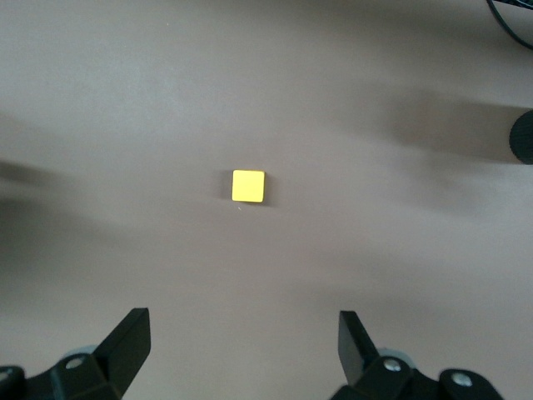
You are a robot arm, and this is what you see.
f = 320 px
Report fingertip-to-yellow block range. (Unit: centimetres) 37 centimeters.
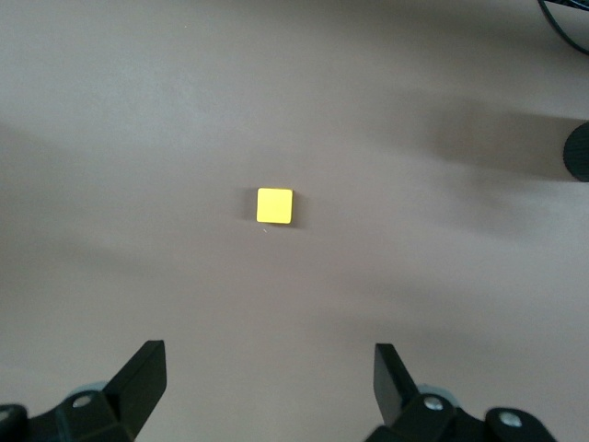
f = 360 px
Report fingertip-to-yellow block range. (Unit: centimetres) 37 centimeters.
